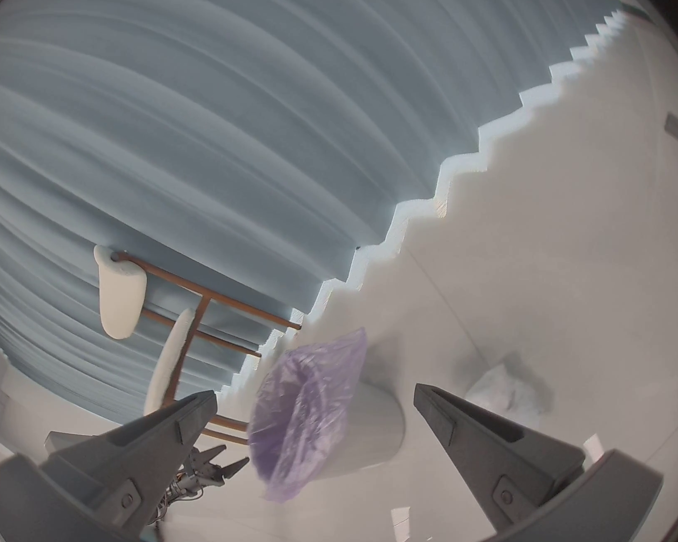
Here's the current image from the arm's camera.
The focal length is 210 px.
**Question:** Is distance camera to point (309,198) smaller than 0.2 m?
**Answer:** No.

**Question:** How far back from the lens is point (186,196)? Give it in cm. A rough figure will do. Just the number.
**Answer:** 49

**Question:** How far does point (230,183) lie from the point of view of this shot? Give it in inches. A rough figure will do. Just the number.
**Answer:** 20

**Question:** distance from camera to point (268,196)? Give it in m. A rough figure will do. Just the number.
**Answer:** 0.57

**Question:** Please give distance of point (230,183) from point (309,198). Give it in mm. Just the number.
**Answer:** 218

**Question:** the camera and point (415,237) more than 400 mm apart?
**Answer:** Yes.

